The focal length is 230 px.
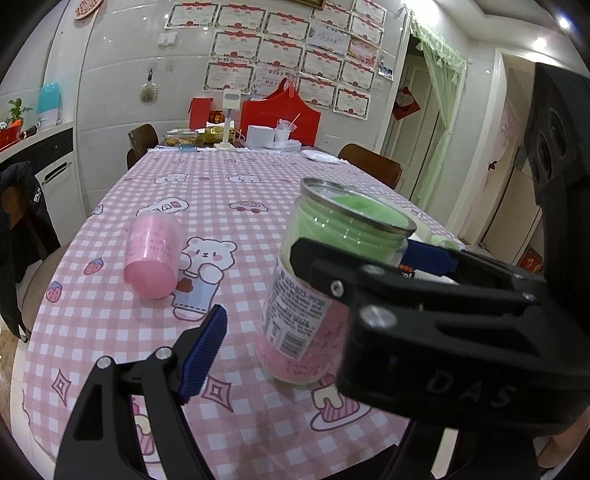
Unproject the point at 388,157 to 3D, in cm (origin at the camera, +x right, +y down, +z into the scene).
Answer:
(101.8, -100.1, 225.5)

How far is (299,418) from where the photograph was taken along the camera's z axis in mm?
131

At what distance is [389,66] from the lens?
3.816 feet

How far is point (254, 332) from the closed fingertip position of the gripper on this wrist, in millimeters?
80

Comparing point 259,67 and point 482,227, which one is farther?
point 482,227

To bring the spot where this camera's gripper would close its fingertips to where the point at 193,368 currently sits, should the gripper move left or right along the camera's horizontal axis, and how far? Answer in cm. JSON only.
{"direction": "left", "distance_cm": 3.8}

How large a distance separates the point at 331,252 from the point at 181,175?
0.500m

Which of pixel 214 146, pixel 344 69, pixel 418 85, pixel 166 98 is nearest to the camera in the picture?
pixel 214 146

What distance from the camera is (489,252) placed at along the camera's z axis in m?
2.533

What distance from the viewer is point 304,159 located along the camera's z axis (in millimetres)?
826

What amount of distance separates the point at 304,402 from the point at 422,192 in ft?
8.009

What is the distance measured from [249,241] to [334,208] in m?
0.225

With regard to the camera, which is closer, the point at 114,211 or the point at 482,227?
the point at 114,211

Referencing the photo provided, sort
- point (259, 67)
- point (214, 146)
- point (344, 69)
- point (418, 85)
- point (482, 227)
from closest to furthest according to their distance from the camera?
point (214, 146)
point (259, 67)
point (344, 69)
point (418, 85)
point (482, 227)

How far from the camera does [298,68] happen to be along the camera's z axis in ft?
3.423

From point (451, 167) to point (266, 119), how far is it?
1.901 meters

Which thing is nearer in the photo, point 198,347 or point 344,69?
point 198,347

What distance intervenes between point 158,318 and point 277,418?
13.3cm

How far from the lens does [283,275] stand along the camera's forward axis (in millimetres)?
116

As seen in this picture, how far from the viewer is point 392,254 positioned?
100 mm

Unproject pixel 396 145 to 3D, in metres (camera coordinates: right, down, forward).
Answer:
(1.082, -1.121, 2.148)

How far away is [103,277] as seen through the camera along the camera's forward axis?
18.3cm

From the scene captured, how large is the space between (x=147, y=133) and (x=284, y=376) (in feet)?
3.448

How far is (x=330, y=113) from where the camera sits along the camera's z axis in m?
1.285

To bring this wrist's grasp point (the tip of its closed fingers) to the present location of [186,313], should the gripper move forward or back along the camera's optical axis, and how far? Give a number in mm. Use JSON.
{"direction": "forward", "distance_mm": 55}

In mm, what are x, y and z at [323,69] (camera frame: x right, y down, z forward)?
(164, -1100, 1088)

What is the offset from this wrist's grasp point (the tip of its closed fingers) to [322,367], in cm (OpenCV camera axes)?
(1.7, 4.6, 0.8)
